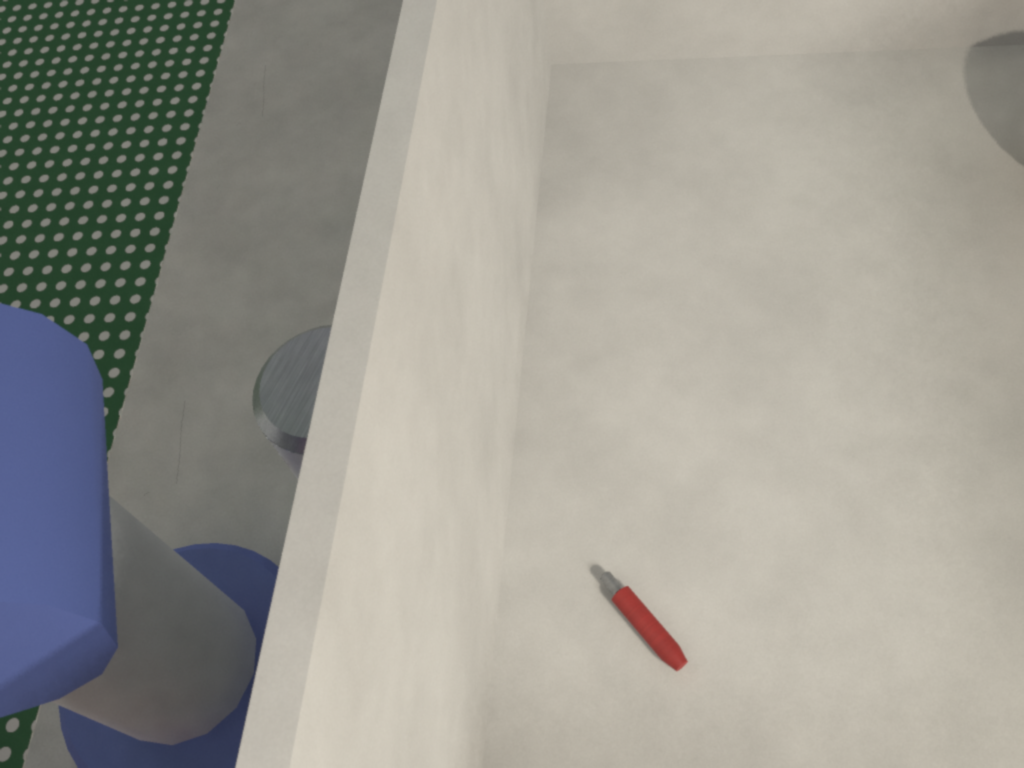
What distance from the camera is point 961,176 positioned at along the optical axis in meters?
0.511

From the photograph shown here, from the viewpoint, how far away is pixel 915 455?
43.5cm

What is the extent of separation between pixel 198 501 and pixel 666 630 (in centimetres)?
23.3

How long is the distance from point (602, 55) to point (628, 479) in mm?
279

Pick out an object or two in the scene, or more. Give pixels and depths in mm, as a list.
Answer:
- plug (645, 623): 403 mm

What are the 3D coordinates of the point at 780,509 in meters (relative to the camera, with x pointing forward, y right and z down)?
(0.431, 0.119, 0.056)

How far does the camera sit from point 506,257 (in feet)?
1.434

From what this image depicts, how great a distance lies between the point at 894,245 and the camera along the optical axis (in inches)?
19.47

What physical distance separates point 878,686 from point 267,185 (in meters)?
0.423

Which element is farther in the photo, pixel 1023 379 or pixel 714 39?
pixel 714 39

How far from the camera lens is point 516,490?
0.452m

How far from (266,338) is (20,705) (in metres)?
0.272

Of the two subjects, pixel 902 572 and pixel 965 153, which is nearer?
pixel 902 572

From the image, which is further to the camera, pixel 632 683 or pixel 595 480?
pixel 595 480

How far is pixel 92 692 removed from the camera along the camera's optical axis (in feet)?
1.034

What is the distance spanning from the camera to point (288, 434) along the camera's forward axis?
0.329 metres

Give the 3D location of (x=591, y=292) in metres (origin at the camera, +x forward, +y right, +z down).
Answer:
(0.504, 0.041, -0.047)

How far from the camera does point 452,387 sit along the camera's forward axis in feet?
1.081
